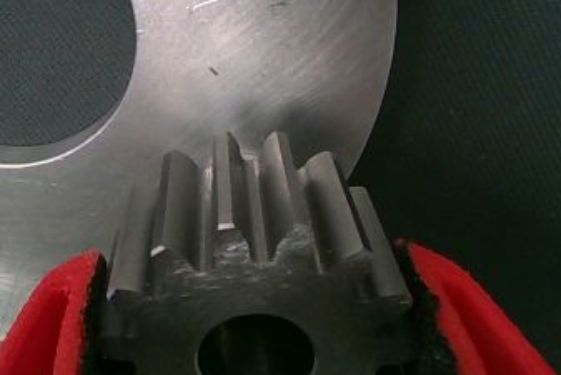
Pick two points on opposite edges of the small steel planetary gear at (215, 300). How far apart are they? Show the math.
Real span: about 3.6 cm
Edge pixels: (109, 300), (410, 300)
Span in the image = 410 - 109 = 301 px
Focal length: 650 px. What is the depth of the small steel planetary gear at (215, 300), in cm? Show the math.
Depth = focal length * real span / span in the image = 650 * 3.6 / 301 = 7.8 cm
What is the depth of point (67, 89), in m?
0.11
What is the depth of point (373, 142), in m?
0.12
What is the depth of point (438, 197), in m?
0.12
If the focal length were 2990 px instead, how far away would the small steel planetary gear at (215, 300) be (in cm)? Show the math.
Depth = focal length * real span / span in the image = 2990 * 3.6 / 301 = 35.8 cm
